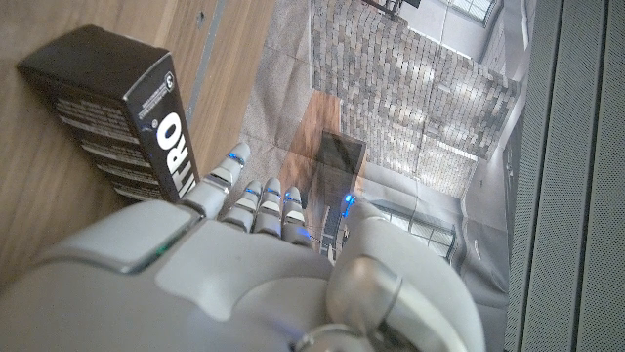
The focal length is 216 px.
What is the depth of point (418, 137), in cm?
61.7
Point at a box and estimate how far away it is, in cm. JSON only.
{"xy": [111, 108], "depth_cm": 9.7}
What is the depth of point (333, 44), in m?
0.595
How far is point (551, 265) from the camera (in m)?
1.079
